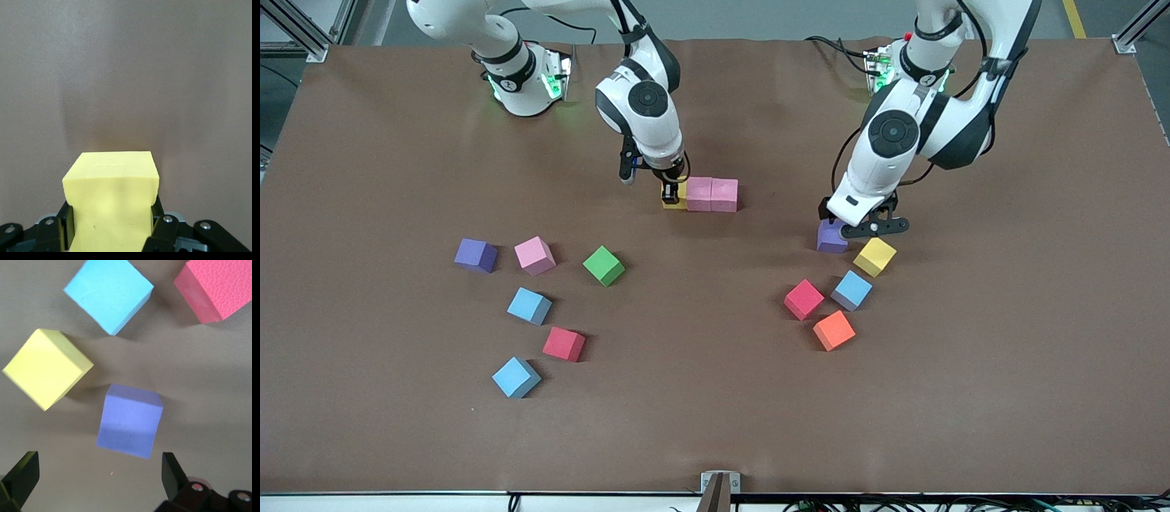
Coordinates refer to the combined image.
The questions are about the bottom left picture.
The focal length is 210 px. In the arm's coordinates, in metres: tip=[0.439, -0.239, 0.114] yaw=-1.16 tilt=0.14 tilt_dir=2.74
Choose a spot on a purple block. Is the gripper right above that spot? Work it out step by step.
Purple block: at (130, 420)
Spot straight below the gripper: (109, 432)
Gap right in the image ~ 0.022 m
Gap up in the image ~ 0.015 m
Image right, in the arm's axes = (cos(yaw), sin(yaw)) = (cos(-1.16), sin(-1.16)) = (0.399, -0.917)
Image up, in the arm's axes = (-sin(yaw), cos(yaw)) = (0.917, 0.399)
Move = gap right * image right + gap up * image up = 0.022 * (0.399, -0.917) + 0.015 * (0.917, 0.399) = (0.023, -0.014) m
New position = tip + move = (0.439, -0.239) + (0.023, -0.014) = (0.462, -0.253) m
Distance to move = sqrt(0.023**2 + (-0.014)**2) = 0.027 m
Lined up (within 0.02 m)? 0.027 >= 0.02, so no
